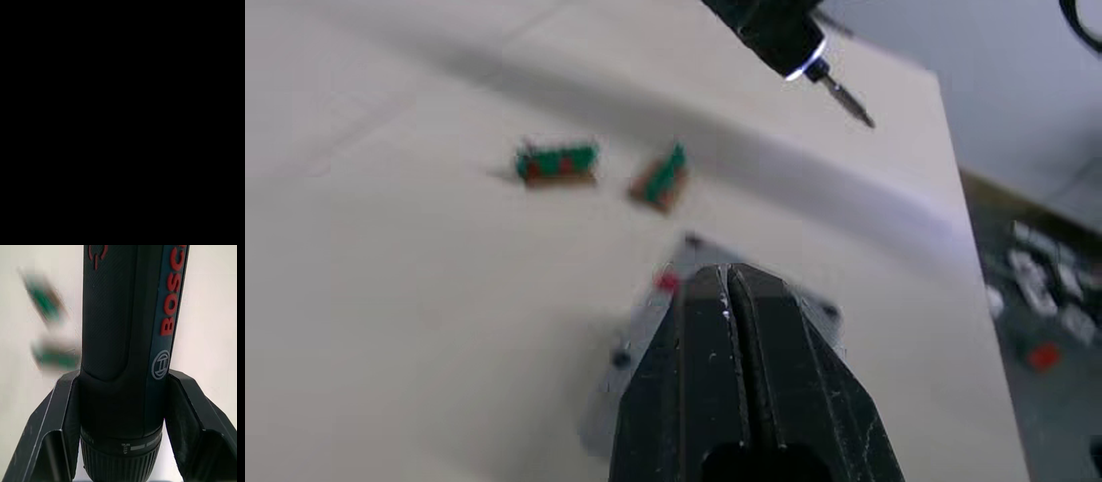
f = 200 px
> The point at <128, 312>: less than 100 millimeters from camera?
yes
> At what distance from the camera does the electric screwdriver at pixel <130, 332> appear?
63 millimeters
> Camera-to-point at <121, 437> range?
77 millimeters
> What is the direct line distance between the electric screwdriver at pixel <130, 332> and the point at <118, 404>?
27 millimeters
> Give the depth of the point at <94, 394> relative to the camera.
74 millimeters
> distance from camera to the point at <118, 404>?
72 millimeters
> Work out how far the point at <134, 344> is from the camera's viewpoint.
64 millimeters
> Looking at this photo, what's the depth of the point at <104, 326>?
66 millimeters
